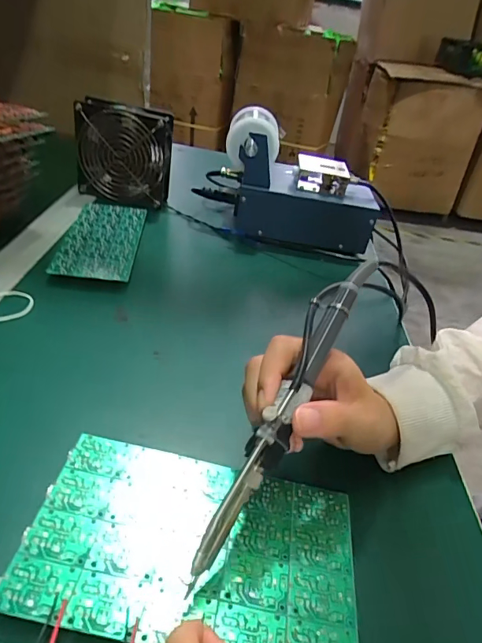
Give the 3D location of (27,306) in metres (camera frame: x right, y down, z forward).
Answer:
(-0.196, -0.014, 0.403)

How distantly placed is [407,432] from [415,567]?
0.269 ft

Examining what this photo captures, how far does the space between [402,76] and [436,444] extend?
1912 mm

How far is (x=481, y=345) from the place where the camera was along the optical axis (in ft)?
1.146

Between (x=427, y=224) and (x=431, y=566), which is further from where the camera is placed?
(x=427, y=224)

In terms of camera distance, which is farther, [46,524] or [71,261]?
[71,261]

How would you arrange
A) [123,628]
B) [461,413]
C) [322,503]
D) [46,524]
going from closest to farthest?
[123,628] → [46,524] → [322,503] → [461,413]

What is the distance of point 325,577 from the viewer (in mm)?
237

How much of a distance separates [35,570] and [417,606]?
20.9cm

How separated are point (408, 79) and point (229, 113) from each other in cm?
84.5

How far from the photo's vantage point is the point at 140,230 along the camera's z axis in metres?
0.533

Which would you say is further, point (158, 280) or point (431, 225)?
point (431, 225)

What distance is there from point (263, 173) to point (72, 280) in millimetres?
259

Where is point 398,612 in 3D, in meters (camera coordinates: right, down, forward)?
(0.089, 0.163, 0.246)

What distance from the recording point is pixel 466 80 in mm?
2004

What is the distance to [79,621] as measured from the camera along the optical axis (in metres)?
0.204

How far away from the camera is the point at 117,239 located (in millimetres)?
501

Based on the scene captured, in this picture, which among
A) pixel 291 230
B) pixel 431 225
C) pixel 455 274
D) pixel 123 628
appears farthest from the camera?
pixel 431 225

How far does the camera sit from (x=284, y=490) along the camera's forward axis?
275 millimetres

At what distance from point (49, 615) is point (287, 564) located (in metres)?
0.120

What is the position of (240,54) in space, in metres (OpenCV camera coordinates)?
(-0.002, -1.115, 1.837)

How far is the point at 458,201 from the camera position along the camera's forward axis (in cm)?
246.6

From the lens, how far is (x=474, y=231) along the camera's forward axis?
249.7cm
